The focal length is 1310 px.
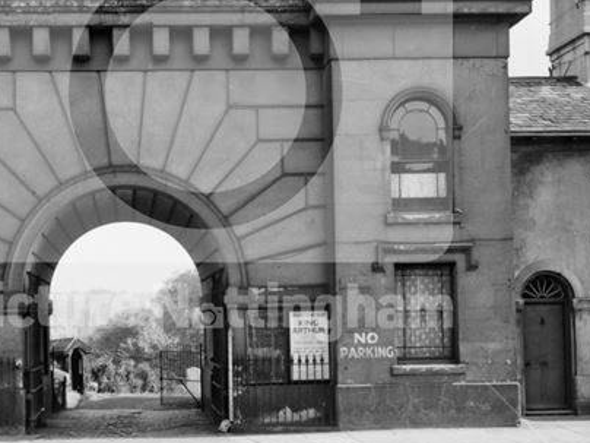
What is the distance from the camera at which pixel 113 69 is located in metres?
23.5

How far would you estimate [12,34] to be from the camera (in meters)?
23.1

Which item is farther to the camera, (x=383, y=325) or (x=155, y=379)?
(x=155, y=379)

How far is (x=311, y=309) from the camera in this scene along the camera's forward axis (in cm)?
2367

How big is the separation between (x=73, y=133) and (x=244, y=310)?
14.4 feet

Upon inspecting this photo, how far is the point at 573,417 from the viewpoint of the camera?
26.5 m

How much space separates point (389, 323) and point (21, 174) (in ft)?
23.1

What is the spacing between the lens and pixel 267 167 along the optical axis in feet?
78.1

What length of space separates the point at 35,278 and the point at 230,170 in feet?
14.4

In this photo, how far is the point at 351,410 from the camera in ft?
76.6

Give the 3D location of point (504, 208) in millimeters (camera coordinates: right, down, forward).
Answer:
(3743, -251, 23932)

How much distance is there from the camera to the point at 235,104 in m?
23.7

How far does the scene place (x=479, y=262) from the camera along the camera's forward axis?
78.1 ft

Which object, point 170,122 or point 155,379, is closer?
point 170,122

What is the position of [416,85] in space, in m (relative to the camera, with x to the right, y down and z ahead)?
(2.19, -2.44, 23.66)

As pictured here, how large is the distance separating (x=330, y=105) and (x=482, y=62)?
2848mm

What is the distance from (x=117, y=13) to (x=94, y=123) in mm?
2019

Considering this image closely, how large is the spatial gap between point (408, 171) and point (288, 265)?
2735mm

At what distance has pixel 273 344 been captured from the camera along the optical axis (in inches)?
929

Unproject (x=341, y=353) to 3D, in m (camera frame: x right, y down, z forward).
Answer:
(0.79, 2.29, 23.45)

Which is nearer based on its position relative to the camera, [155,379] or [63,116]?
[63,116]
